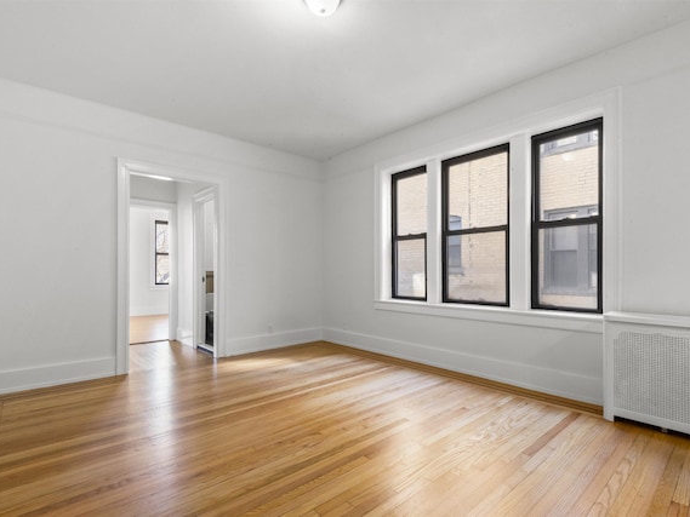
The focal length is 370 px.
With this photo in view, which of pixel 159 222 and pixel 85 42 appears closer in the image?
pixel 85 42

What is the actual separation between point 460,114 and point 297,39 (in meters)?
2.02

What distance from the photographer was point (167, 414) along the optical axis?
2903mm

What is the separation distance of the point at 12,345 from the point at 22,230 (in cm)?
107

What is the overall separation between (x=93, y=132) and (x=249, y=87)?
1736mm

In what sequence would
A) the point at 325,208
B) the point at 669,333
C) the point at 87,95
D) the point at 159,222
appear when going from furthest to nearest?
the point at 159,222
the point at 325,208
the point at 87,95
the point at 669,333

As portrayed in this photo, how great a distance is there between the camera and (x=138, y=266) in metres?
9.74

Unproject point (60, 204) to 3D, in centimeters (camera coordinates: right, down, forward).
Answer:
(-282, -54, 365)

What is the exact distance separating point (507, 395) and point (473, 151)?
251 centimetres

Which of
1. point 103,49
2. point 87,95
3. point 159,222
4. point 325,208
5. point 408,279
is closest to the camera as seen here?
point 103,49

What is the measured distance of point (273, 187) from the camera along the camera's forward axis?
5.38 meters

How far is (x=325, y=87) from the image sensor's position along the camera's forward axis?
3.56 m

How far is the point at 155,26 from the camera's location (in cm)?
266

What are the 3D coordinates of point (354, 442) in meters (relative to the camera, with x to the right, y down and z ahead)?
(0.06, 1.20, 2.42)

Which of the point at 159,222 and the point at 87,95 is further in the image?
the point at 159,222

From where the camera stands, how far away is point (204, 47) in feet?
9.55

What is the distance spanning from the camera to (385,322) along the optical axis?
4.91 m

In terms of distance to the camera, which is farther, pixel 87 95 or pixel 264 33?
pixel 87 95

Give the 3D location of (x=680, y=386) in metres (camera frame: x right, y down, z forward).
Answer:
(2.20, 0.84, 2.44)

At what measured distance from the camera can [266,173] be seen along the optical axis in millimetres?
5306

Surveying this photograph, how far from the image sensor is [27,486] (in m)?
1.94

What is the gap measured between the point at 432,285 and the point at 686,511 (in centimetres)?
282

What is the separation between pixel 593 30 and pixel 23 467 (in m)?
4.71
